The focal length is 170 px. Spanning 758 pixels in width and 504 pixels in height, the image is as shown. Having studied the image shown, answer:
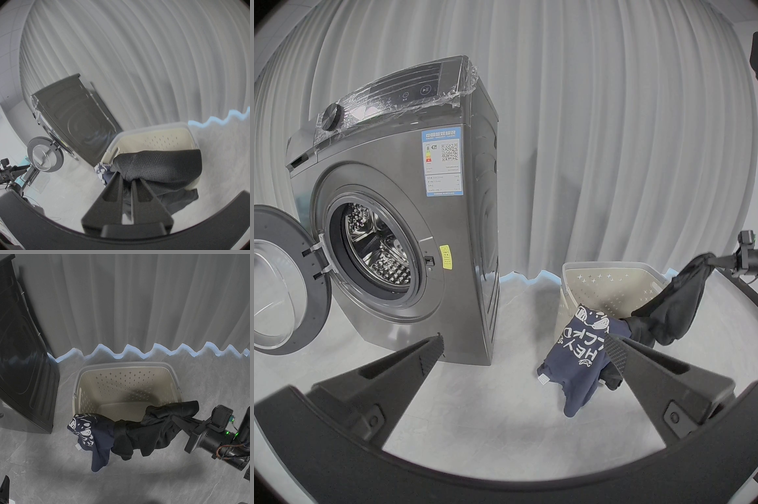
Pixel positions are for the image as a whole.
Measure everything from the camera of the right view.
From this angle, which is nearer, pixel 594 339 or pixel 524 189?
pixel 594 339

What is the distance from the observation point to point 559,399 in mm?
438

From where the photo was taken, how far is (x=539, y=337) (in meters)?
0.68

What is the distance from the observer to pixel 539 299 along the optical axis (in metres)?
0.88

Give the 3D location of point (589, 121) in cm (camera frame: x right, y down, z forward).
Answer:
(35.6, -57.7, 57.8)

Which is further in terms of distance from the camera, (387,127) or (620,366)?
(387,127)

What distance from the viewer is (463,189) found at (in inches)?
10.54

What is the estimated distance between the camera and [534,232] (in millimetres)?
868

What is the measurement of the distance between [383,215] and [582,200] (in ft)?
2.58

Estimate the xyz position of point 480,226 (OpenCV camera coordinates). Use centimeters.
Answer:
(-5.5, -5.4, 35.8)

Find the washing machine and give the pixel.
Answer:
(402, 217)

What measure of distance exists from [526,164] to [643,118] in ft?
2.16

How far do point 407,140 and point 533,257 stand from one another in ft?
2.67

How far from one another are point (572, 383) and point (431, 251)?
20.59 inches

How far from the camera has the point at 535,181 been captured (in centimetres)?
73.6

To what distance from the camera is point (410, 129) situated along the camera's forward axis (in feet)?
0.72

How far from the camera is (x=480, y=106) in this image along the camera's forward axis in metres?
0.27

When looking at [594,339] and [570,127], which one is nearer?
[594,339]
